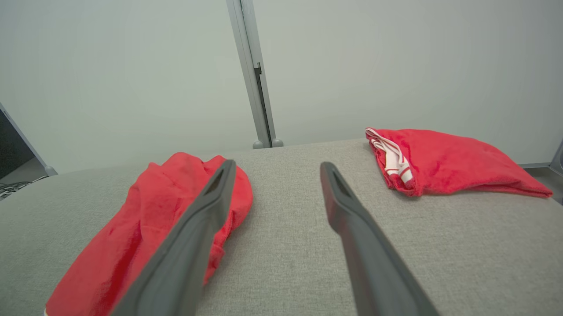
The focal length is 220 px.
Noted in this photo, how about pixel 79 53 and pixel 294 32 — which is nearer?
pixel 294 32

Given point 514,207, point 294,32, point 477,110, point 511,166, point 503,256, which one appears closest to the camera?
point 503,256

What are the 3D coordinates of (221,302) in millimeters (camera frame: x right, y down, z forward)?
(-55, 139, 198)

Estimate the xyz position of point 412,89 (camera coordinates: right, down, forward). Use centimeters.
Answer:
(39.0, -19.2, 62.4)

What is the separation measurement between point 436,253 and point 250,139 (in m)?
0.63

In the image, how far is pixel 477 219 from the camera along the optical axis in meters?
0.23

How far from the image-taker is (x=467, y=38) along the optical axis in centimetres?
54.2

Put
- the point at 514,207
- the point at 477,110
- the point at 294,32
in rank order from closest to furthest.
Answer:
the point at 514,207 → the point at 294,32 → the point at 477,110

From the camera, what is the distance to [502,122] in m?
0.64

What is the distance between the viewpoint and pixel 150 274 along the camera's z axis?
55 mm

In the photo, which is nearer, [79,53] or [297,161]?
[297,161]

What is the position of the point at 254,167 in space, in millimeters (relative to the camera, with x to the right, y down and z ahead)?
(-47, 23, 390)

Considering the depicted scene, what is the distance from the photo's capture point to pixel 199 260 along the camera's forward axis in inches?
2.55

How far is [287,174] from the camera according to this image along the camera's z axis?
353 millimetres

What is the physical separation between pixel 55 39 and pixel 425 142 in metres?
1.04

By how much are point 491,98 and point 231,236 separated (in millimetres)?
817

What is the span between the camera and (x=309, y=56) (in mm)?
604

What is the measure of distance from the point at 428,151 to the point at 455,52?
0.44 meters

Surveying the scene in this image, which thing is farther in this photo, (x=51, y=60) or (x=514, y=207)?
(x=51, y=60)

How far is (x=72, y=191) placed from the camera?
427 millimetres

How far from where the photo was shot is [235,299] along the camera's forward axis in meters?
0.20

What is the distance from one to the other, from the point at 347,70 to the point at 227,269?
23.19 inches

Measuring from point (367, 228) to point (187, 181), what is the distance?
0.746 feet
